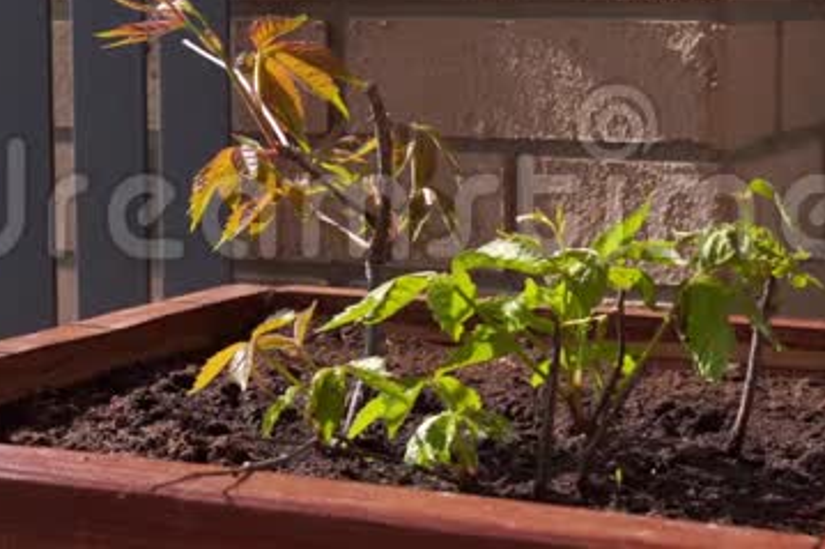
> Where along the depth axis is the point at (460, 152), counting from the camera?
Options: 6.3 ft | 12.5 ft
6.3 ft
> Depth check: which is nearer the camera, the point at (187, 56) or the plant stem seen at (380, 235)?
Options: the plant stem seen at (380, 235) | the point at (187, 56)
the plant stem seen at (380, 235)
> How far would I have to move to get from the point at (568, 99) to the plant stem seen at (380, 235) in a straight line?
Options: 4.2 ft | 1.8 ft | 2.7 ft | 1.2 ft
1.8 ft
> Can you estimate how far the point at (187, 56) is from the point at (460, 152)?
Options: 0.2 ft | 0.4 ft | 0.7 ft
0.7 ft
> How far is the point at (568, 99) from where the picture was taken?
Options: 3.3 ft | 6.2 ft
6.2 ft
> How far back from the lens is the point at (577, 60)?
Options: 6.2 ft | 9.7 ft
6.2 ft
